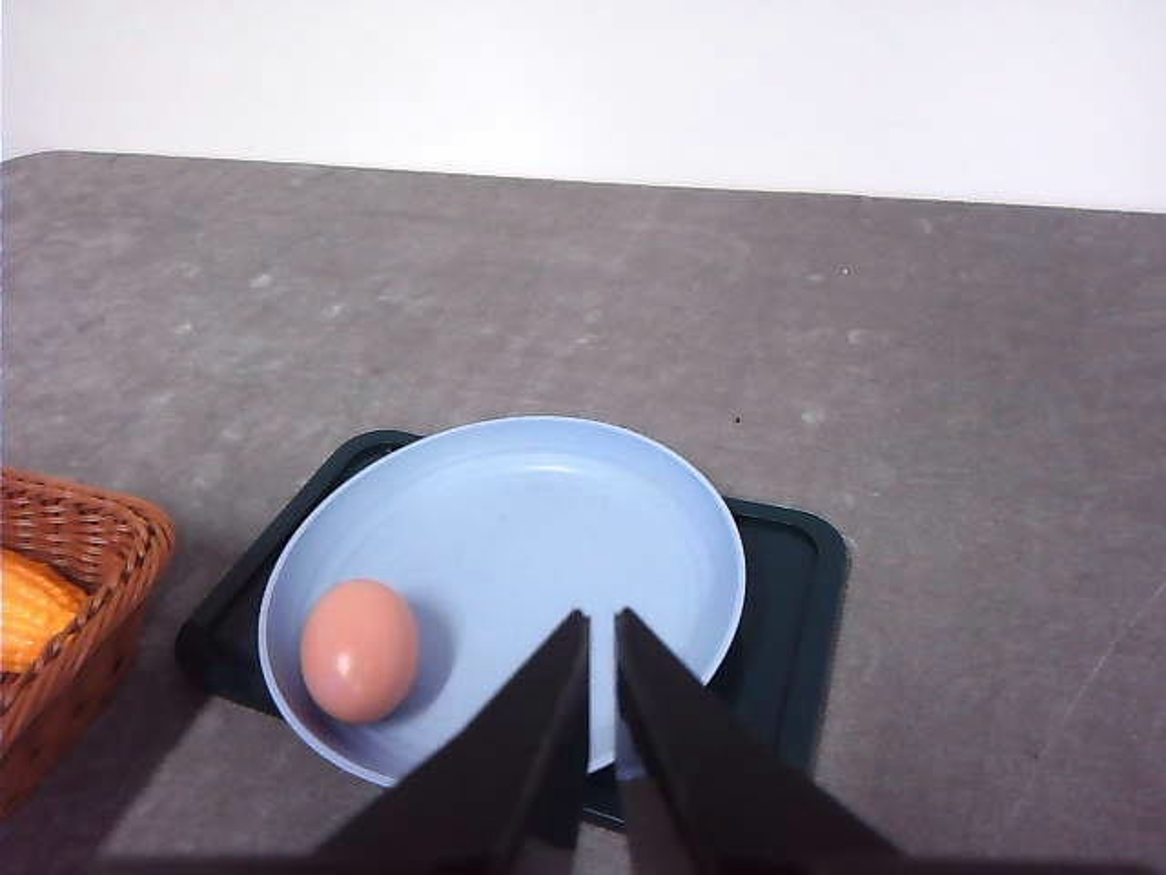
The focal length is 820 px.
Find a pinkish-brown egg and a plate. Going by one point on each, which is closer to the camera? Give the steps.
Pinkish-brown egg: pixel (357, 642), depth ≈ 30.3 cm
Plate: pixel (503, 524), depth ≈ 39.2 cm
Compare the depths: 30.3 < 39.2
Answer: pinkish-brown egg
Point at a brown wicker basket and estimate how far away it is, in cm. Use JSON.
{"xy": [106, 538], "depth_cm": 34.6}
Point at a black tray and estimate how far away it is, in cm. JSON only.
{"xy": [771, 679], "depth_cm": 32.6}
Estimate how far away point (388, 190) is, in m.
0.719
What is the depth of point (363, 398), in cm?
49.3
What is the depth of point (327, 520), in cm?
37.9
